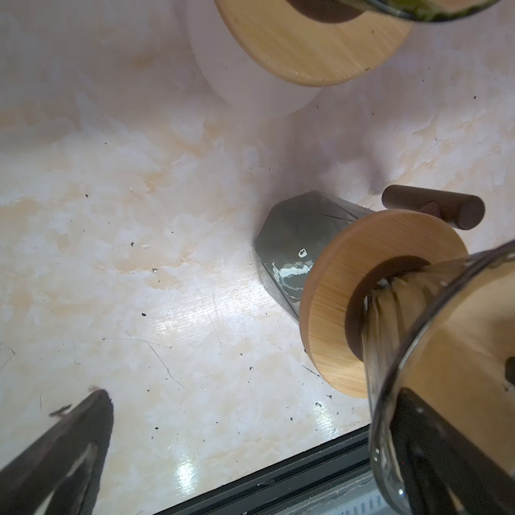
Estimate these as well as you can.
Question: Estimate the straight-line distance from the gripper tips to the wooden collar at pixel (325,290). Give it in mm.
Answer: Estimated at 67 mm.

